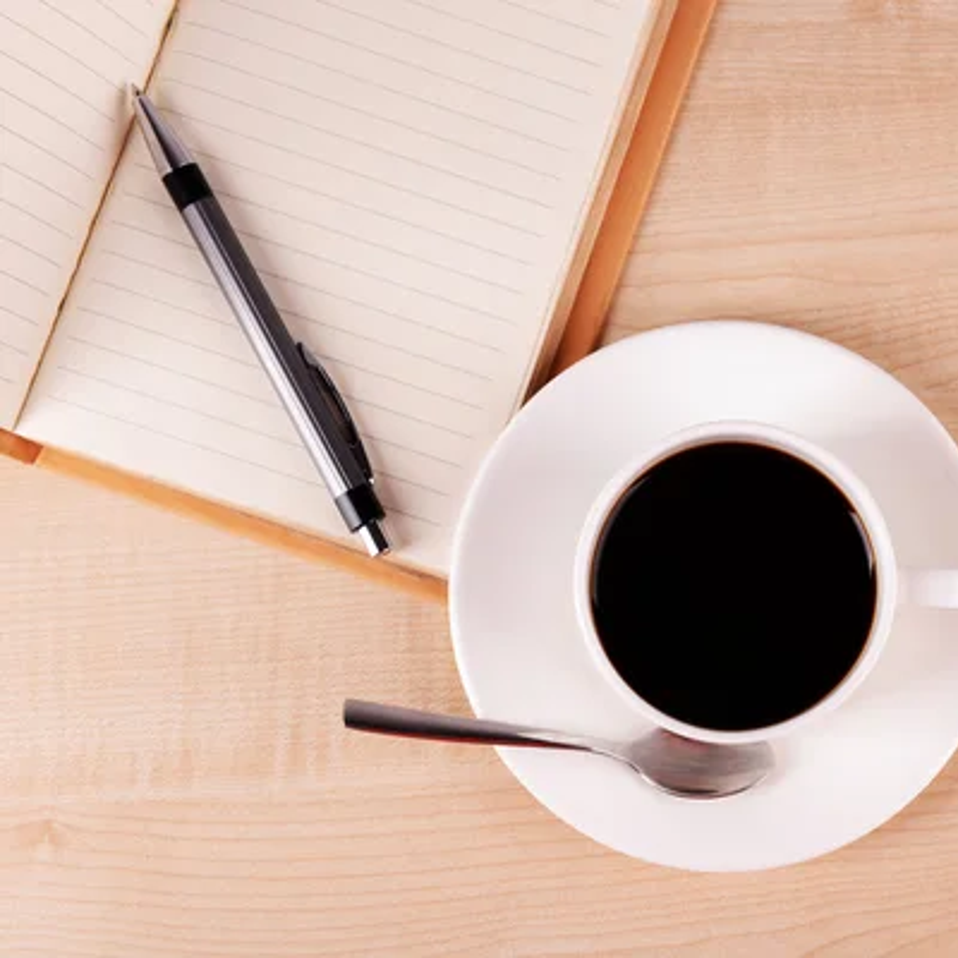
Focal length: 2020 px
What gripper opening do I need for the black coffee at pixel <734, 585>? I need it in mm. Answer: 74
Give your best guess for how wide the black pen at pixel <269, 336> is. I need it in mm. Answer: 10
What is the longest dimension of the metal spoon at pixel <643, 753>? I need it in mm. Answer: 113
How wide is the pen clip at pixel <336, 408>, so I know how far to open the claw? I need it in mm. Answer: 4
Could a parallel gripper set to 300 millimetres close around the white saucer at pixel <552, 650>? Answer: Yep
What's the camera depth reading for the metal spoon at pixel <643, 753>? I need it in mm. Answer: 540
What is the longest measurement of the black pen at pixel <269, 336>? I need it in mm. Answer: 144
